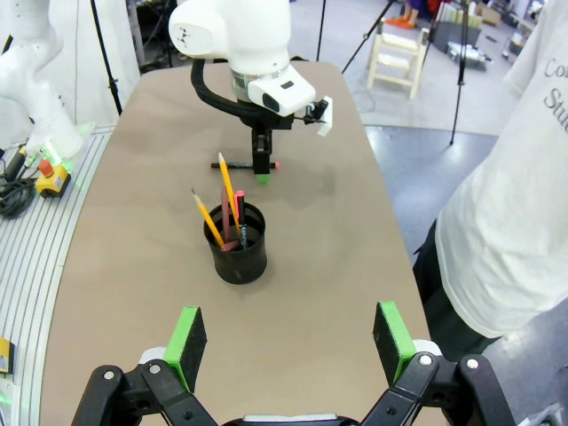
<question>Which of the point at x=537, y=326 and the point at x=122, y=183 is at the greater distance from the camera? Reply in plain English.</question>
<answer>Checking the point at x=537, y=326 against the point at x=122, y=183, the farther from the camera turns out to be the point at x=537, y=326.</answer>
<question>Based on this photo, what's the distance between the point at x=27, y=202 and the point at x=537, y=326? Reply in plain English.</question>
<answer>The direct distance between the point at x=27, y=202 and the point at x=537, y=326 works out to 2336 mm.</answer>
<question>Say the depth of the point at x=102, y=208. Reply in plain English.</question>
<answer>The camera is separated from the point at x=102, y=208 by 558 mm.</answer>
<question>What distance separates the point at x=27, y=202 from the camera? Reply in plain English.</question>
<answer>Measured from the camera, the point at x=27, y=202 is 715 mm away.</answer>
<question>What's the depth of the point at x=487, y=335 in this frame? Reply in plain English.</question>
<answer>Along the camera's viewing axis, the point at x=487, y=335 is 557 mm out.</answer>
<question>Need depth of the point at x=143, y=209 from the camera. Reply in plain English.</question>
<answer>The range from the camera to the point at x=143, y=209 is 558 mm.</answer>
